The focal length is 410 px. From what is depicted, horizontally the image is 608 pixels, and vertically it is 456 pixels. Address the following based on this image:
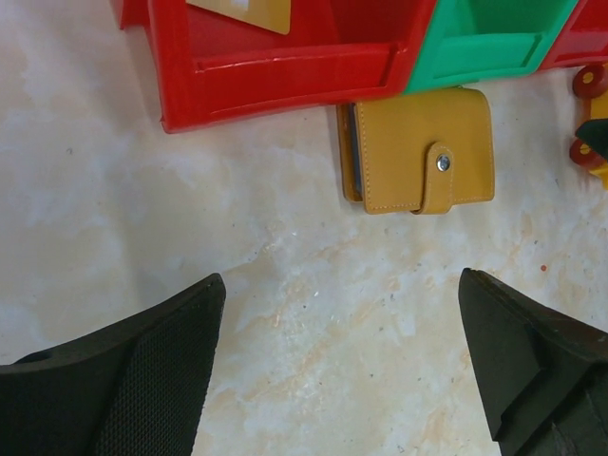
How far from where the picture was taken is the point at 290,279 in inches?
8.26

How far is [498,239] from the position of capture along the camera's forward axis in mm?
280

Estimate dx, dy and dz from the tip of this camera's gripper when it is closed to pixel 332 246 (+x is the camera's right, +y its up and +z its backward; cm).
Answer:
(-0.1, 0.9, -7.3)

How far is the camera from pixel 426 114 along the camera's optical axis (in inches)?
9.09

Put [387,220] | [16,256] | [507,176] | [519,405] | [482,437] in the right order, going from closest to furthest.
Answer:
[519,405] → [16,256] → [387,220] → [482,437] → [507,176]

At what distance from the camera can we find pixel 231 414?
0.193 m

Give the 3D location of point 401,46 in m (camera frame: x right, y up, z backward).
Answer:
(0.045, 0.085, -0.186)

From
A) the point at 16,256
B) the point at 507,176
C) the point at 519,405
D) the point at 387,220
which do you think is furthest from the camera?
the point at 507,176

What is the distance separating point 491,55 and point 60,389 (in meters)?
0.252

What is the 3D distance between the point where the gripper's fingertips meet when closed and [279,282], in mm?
65

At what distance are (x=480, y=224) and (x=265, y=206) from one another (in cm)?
15.6

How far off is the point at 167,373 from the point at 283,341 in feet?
0.355

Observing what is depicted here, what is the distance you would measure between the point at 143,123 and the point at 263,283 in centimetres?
8.9

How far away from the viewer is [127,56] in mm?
183

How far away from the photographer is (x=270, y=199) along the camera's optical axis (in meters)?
0.208

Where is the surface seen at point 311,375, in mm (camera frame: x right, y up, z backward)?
(4, -76, -211)

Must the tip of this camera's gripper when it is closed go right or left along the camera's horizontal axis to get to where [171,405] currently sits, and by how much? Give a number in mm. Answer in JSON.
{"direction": "left", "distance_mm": 48}

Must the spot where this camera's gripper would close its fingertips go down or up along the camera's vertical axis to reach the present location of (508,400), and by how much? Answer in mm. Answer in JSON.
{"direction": "down", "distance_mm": 25}

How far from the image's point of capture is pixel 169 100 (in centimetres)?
15.0

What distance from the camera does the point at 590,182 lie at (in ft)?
1.115

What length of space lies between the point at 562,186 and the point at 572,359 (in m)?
0.305

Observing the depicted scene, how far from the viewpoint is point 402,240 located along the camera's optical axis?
0.795 ft

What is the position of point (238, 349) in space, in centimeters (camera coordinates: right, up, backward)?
(-3.0, -5.7, -19.6)

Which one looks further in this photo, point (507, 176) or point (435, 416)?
point (507, 176)

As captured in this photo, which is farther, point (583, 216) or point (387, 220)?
point (583, 216)

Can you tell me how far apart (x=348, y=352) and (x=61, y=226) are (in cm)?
14.6

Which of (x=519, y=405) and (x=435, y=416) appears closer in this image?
(x=519, y=405)
